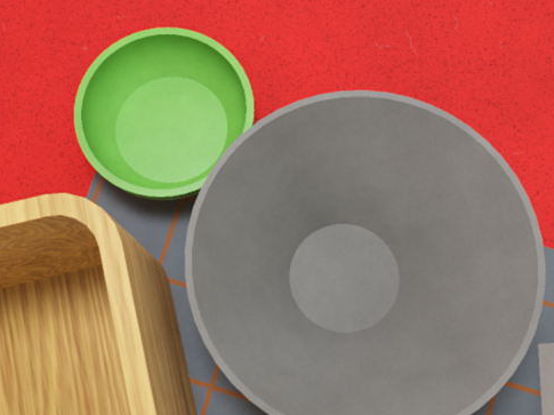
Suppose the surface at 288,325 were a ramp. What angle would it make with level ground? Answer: 51 degrees.
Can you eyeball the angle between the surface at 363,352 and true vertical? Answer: 39 degrees.
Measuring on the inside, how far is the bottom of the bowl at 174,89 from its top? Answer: 0.027m.
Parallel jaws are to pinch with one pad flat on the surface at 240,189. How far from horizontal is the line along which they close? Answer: 35 degrees.
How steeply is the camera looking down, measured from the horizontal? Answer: 75 degrees.
